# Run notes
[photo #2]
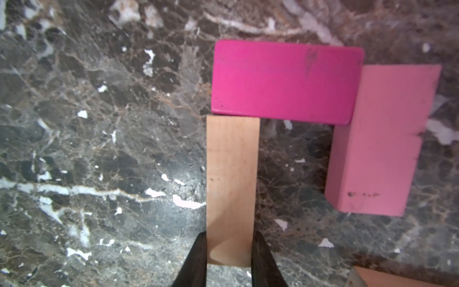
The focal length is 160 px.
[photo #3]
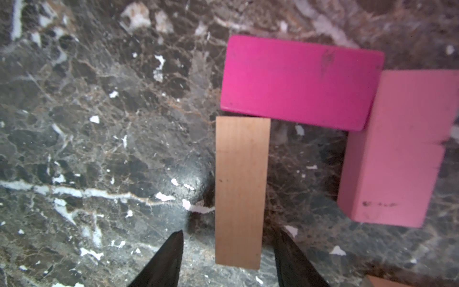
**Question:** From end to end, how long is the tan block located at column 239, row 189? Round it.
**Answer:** 0.07 m

